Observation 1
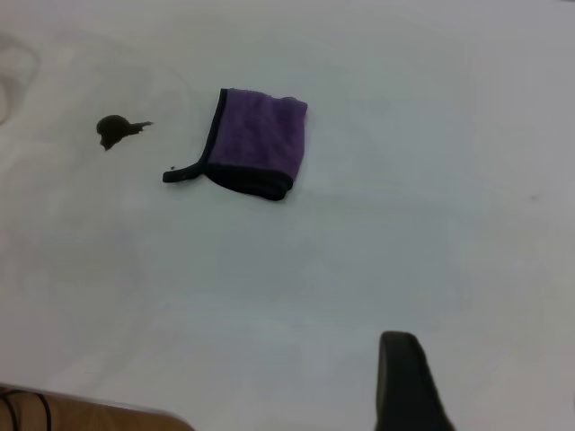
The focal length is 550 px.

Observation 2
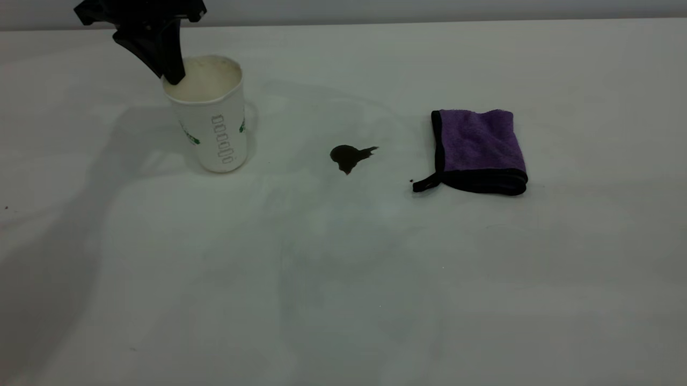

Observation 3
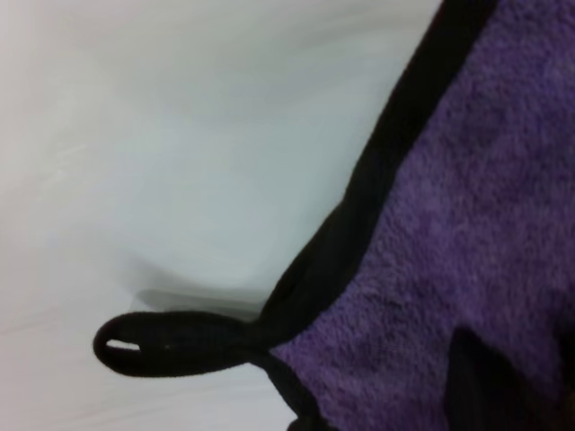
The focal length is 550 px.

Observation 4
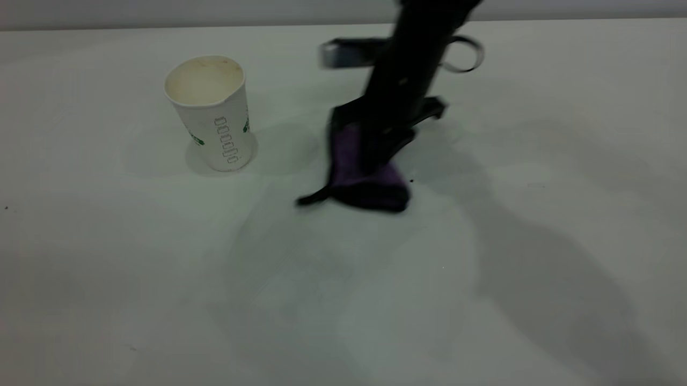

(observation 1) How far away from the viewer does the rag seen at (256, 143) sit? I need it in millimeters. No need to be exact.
574 mm

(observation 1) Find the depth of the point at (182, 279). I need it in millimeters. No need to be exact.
519 mm

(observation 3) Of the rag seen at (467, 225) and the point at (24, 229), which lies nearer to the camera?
the rag seen at (467, 225)

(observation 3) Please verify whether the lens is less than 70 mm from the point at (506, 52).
nope

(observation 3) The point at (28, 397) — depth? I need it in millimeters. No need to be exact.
203 mm

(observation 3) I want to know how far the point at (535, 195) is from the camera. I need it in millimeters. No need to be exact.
119 mm

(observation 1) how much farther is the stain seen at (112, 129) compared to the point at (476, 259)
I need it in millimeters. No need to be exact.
89 mm

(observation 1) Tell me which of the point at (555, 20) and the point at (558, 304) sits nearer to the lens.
the point at (558, 304)

